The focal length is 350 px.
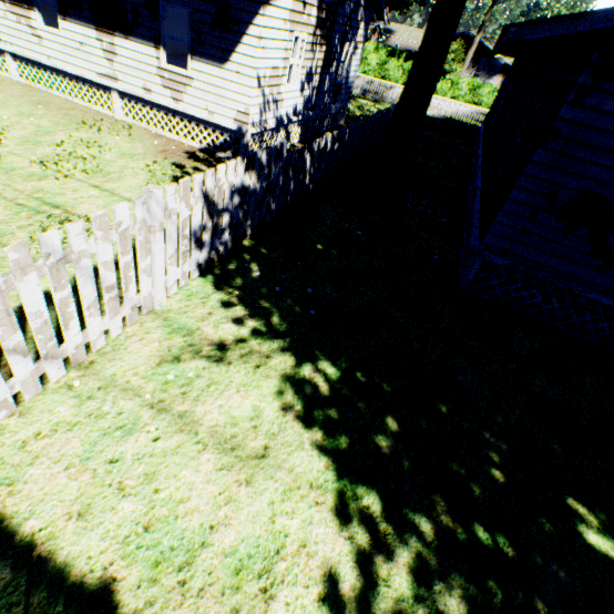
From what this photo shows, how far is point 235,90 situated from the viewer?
958 cm

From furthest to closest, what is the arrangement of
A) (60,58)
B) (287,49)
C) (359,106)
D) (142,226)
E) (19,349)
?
(359,106), (60,58), (287,49), (142,226), (19,349)

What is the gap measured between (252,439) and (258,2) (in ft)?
32.3

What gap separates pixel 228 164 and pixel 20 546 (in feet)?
17.0

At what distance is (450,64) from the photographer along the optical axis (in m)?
35.1

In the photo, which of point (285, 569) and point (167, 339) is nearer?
point (285, 569)

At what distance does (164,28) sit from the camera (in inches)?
371

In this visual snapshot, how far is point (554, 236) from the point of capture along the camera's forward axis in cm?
661

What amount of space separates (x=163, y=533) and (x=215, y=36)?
36.0ft

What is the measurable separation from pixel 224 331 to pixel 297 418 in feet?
5.77

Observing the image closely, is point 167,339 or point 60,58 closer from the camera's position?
point 167,339

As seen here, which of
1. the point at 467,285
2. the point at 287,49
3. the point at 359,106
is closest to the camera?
the point at 467,285

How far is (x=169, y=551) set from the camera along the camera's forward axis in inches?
130

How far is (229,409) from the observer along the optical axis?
450 centimetres

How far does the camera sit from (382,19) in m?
16.0

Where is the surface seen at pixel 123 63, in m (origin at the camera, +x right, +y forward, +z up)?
(-5.74, 10.42, 7.60)

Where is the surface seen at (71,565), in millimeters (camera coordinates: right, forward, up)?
(-2011, 3062, -2189)

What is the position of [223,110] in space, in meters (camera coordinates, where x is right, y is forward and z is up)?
(-2.48, 10.03, 5.80)

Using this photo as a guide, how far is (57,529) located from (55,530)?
0.01 meters

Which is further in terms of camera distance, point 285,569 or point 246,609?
point 285,569

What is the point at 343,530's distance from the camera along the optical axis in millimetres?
3785

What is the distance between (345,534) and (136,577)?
6.40 ft

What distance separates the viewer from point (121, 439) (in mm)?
3916
